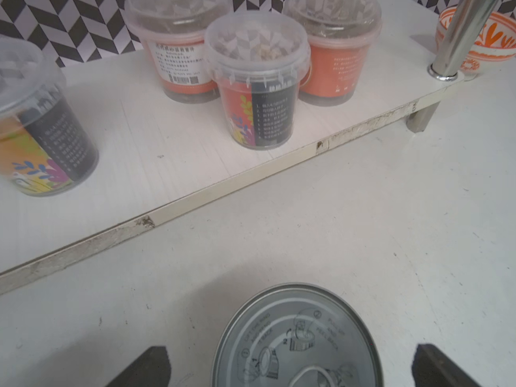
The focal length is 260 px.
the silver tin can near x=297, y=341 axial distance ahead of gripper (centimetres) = 2
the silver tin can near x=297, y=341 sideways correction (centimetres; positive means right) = +1
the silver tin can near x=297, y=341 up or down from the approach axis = down
